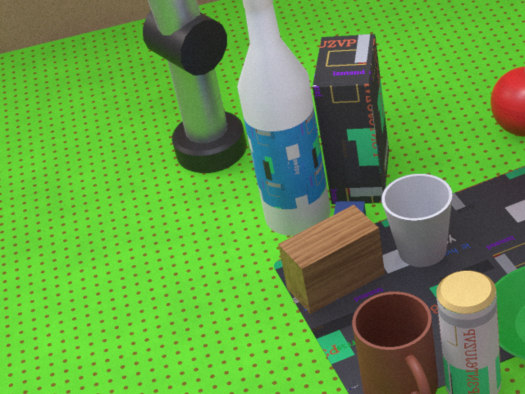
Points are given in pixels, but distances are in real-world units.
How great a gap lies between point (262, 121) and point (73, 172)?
13.75 inches

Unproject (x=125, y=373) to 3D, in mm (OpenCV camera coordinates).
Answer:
(-141, 182, 1315)

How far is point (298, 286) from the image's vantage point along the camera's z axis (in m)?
1.33

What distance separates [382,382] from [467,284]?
12.9 cm

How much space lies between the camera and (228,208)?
1487mm

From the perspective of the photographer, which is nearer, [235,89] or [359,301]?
[359,301]

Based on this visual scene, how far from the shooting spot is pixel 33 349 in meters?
1.36

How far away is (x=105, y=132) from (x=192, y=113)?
18.1 centimetres

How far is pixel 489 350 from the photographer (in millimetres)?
1163

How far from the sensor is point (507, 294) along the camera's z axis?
4.240ft

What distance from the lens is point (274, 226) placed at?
143.8cm

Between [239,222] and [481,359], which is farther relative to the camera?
[239,222]

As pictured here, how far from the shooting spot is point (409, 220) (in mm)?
1305

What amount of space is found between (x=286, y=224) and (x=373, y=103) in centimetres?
16.8

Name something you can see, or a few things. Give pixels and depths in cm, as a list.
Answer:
- can (469, 333): 114.1 cm
- box (351, 118): 137.5 cm

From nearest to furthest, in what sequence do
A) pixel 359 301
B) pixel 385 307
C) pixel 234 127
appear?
pixel 385 307
pixel 359 301
pixel 234 127

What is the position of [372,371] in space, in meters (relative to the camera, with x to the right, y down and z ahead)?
(0.102, 0.163, 1.191)

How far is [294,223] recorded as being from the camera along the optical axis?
1.42m
